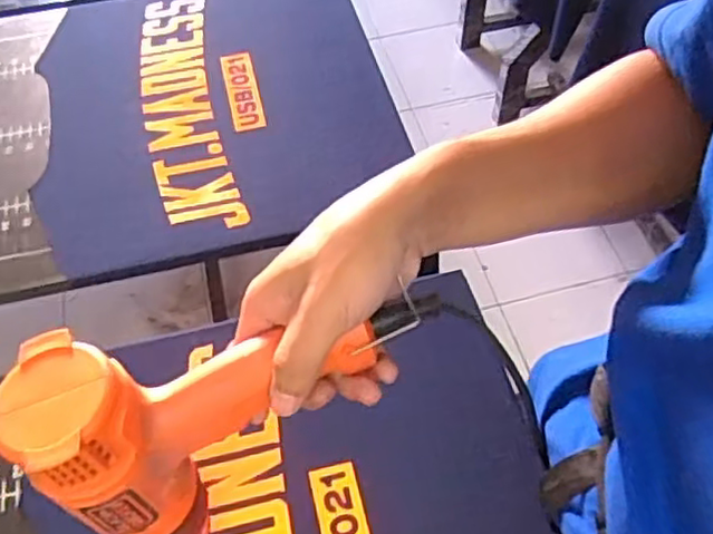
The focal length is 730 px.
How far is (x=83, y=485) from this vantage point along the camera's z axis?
1.181 feet

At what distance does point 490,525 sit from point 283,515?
0.483 ft

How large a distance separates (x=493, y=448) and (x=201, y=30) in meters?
0.584

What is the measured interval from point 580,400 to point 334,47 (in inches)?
19.88

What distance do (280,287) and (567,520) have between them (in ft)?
0.805

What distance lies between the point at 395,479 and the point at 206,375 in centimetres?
23.5

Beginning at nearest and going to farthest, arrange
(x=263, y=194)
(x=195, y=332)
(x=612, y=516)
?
1. (x=612, y=516)
2. (x=195, y=332)
3. (x=263, y=194)

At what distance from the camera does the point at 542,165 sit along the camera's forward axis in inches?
16.28

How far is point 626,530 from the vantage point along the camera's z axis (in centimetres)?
40.9

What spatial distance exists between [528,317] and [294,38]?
54.5 cm

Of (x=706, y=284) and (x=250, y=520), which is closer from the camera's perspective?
(x=706, y=284)

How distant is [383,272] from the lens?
372 millimetres

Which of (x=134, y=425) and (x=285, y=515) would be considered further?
(x=285, y=515)

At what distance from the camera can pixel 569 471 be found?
48.2 cm

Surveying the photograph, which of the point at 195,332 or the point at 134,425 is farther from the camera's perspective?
the point at 195,332

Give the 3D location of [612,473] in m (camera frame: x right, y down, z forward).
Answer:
(0.139, 0.110, 0.425)

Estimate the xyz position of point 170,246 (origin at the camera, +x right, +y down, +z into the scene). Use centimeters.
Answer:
(-17.2, -2.1, 67.4)

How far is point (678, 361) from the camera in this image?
1.166 ft

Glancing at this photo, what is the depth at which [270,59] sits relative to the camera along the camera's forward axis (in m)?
0.827

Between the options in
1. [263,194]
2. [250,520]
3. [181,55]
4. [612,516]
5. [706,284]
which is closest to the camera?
[706,284]

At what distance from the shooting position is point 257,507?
55.7 cm

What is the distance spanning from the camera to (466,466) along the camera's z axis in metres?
0.576

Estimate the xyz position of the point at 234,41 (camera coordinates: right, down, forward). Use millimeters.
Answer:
(-145, -269, 840)
